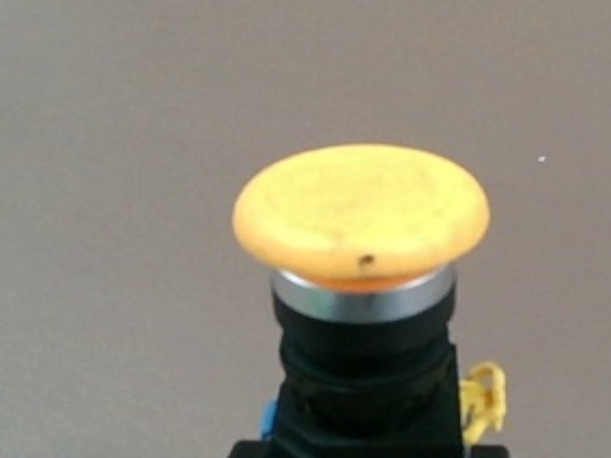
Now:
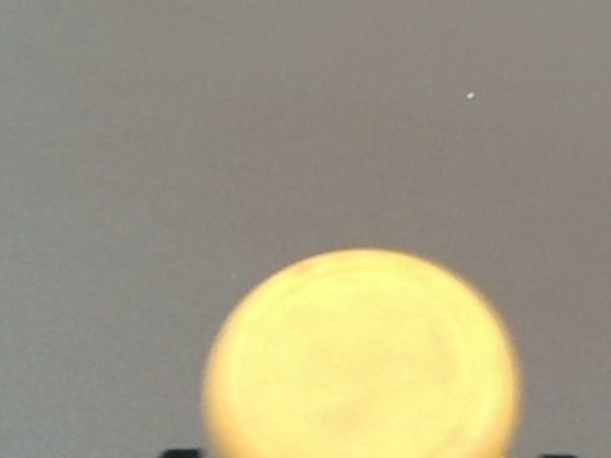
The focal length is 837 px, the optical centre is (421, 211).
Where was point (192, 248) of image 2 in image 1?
hidden
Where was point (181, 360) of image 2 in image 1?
out of view
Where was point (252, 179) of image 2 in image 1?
hidden
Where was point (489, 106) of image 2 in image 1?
[548, 170]
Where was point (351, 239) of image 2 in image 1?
hidden
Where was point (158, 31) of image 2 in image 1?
[227, 100]
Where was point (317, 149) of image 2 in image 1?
hidden
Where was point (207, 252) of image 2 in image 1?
hidden
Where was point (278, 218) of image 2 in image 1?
hidden
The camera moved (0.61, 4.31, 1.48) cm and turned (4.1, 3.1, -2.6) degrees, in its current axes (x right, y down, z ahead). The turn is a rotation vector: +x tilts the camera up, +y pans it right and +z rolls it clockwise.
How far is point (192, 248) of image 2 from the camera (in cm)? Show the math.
Same point in image 1: hidden, so can't triangulate
Depth by eye: about 22.4 cm
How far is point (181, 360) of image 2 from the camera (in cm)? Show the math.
Same point in image 1: out of view, so can't triangulate
Depth by eye: about 19.6 cm
